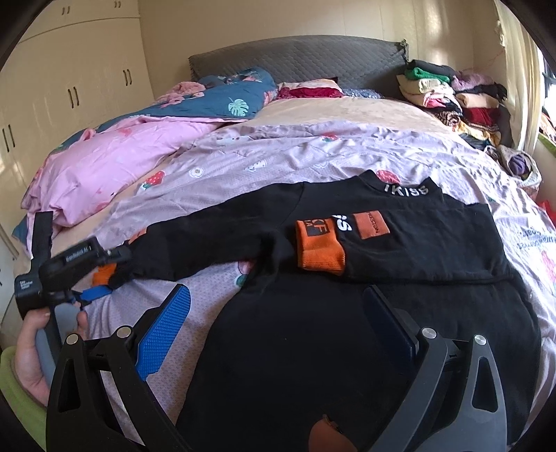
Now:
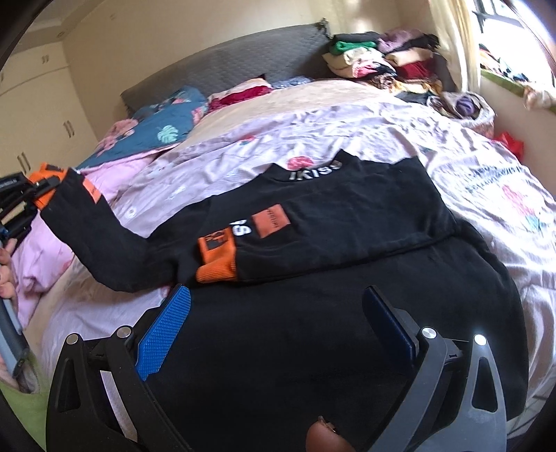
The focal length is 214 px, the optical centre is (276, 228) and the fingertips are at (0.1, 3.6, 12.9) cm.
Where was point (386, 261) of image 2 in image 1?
[463, 288]
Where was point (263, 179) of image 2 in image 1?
[359, 182]
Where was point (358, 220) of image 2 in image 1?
[443, 247]
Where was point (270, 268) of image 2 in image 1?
[376, 270]
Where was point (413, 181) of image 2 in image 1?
[483, 225]
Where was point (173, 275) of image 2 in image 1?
[262, 252]
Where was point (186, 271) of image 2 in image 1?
[280, 252]
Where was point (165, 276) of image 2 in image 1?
[250, 252]
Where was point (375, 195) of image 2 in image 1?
[455, 228]
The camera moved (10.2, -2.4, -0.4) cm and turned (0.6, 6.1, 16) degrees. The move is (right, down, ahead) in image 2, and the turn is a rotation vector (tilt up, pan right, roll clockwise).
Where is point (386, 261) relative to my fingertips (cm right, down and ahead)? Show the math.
Same point in image 1: (463, 288)
Lens distortion: too large to triangulate
Depth ≈ 20.2 cm
Right of the camera ≈ 11.7 cm
Down from the camera ≈ 3.6 cm
Offset = (right, down, depth) - fingertips = (11.7, 3.6, 20.2) - (0.1, 3.6, 12.9) = (11.6, 0.0, 7.3) cm
Between the fingers? no
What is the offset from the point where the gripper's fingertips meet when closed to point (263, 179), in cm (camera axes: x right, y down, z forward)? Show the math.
Same point in image 1: (359, 182)
Lens distortion: too large to triangulate
Depth ≈ 36.2 cm
Right of the camera = (x - centre x) * depth / focal length = (263 - 276) * 36.2 / 214 = -2.2 cm
Down from the camera = (y - centre y) * depth / focal length = (179 - 228) * 36.2 / 214 = -8.3 cm
Offset = (right, down, depth) - fingertips = (-2.2, -8.3, 36.2) - (0.1, 3.6, 12.9) = (-2.3, -11.9, 23.3) cm
Between the fingers? no
